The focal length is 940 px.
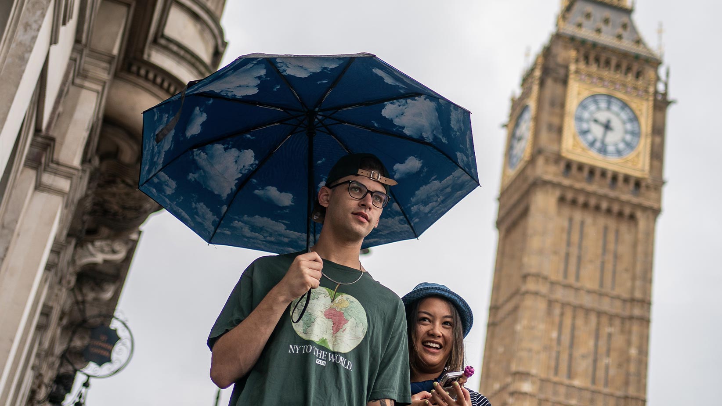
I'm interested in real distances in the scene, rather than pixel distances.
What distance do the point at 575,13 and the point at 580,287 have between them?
1559cm

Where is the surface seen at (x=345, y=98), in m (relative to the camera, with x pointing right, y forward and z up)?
(-0.05, 3.20, 0.36)

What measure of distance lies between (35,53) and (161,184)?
1629mm

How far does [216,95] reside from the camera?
314cm

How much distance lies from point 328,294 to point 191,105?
0.88 m

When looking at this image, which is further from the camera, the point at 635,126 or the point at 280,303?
the point at 635,126

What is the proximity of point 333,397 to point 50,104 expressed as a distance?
4.40 metres

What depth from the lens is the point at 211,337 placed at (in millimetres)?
2686

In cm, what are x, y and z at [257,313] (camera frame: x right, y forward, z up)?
(-29, 261, -31)

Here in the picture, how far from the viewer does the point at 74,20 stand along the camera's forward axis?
6.39 metres

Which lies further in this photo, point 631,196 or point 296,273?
point 631,196

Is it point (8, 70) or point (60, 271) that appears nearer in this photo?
point (8, 70)

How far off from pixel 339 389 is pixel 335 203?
59 centimetres

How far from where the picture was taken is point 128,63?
29.6 ft

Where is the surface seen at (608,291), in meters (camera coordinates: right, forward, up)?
(12.33, 46.53, -4.41)

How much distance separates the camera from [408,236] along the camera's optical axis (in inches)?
143

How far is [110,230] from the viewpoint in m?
13.0

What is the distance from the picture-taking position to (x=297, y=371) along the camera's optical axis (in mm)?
2621

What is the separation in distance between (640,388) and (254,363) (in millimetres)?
44222

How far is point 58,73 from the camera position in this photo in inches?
247

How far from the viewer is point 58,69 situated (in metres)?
6.14

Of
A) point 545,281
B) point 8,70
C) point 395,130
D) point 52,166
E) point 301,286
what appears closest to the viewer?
point 301,286

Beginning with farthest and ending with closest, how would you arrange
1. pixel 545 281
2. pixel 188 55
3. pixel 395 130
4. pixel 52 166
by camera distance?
pixel 545 281
pixel 188 55
pixel 52 166
pixel 395 130
